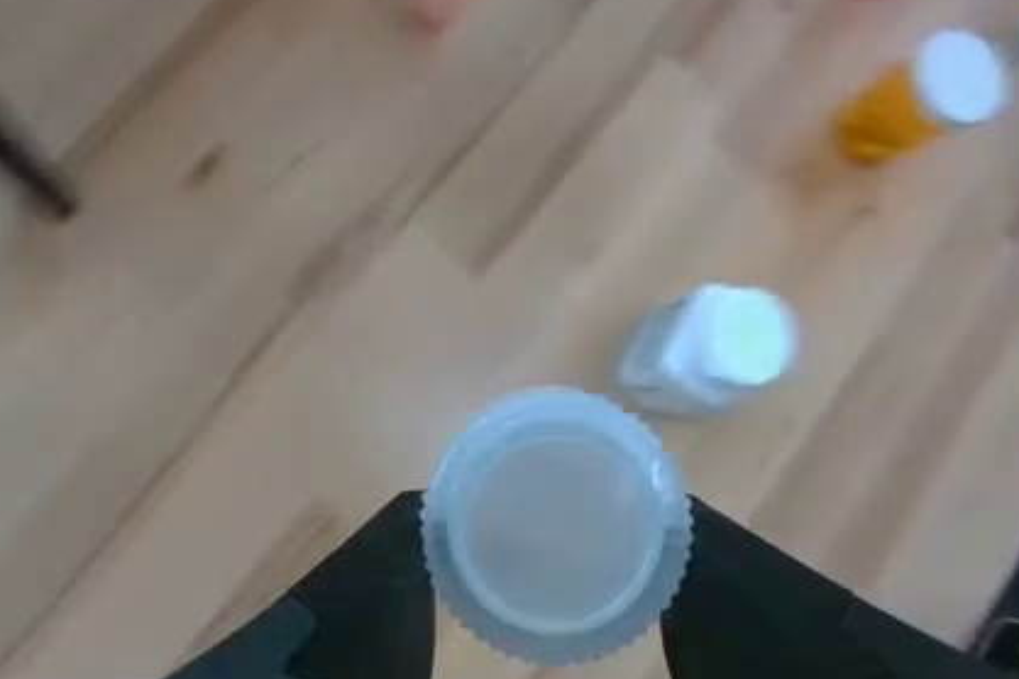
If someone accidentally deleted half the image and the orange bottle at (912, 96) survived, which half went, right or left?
left

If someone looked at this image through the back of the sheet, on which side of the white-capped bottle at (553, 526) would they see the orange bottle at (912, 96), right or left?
left

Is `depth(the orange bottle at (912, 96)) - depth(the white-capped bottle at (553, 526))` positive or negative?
positive

